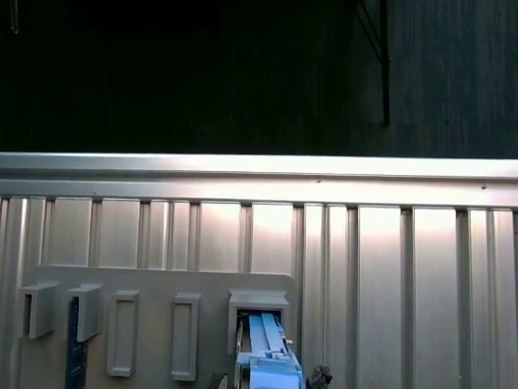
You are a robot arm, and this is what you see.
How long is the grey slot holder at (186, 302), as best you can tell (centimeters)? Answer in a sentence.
The estimate for the length of the grey slot holder at (186, 302) is 6.1 cm.
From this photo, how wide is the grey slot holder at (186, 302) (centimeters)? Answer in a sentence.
To grasp the grey slot holder at (186, 302), the gripper must open about 1.8 cm.
